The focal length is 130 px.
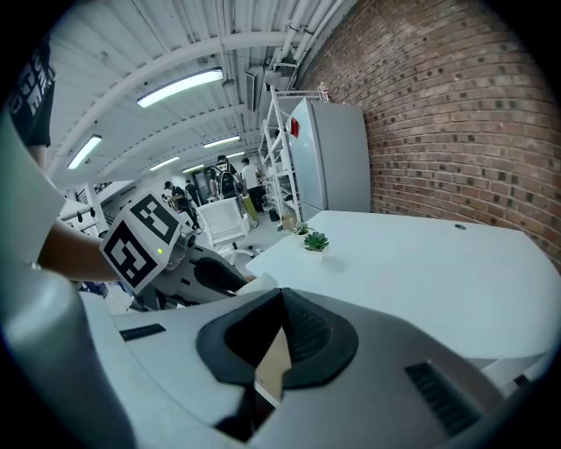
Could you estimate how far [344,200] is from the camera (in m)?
1.053

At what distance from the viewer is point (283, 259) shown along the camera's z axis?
1.460 feet

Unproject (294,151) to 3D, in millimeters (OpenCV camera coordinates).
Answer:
(122, -714, 1227)

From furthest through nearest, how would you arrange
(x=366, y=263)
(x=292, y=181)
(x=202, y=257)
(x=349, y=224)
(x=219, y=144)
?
(x=219, y=144)
(x=292, y=181)
(x=349, y=224)
(x=366, y=263)
(x=202, y=257)

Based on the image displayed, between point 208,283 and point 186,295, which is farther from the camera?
point 208,283

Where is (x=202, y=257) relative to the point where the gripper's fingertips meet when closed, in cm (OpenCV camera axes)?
(-11.2, -0.1, 7.4)

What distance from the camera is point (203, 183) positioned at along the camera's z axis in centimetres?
474.4

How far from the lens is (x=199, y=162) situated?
170.80 inches

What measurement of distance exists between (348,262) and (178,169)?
6109 mm

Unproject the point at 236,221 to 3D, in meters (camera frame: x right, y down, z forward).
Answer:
(-0.563, -0.018, 1.589)

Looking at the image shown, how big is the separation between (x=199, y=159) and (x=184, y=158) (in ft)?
2.033

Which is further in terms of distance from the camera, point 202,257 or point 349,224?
point 349,224

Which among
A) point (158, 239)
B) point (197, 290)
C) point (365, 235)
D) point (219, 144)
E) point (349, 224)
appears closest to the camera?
point (158, 239)

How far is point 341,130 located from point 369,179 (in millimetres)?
506

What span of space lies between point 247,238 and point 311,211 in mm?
1598

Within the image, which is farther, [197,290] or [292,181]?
[292,181]

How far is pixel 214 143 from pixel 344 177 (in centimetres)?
443.1

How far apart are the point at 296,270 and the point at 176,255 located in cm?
31.6

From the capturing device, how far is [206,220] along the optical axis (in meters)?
1.428

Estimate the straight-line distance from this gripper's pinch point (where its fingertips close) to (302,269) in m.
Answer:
0.290

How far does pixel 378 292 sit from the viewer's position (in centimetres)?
24.0

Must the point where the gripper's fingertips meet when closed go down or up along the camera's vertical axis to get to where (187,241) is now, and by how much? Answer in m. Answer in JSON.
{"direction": "up", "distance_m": 0.029}

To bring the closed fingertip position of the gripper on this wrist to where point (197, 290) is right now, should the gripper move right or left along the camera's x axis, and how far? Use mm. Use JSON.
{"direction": "left", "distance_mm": 90}

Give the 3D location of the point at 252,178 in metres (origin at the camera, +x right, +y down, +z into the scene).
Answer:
(-0.780, -1.198, 3.433)

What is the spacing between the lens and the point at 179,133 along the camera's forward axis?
2.863 metres

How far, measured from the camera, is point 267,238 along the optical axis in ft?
7.640

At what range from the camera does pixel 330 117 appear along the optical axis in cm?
81.5
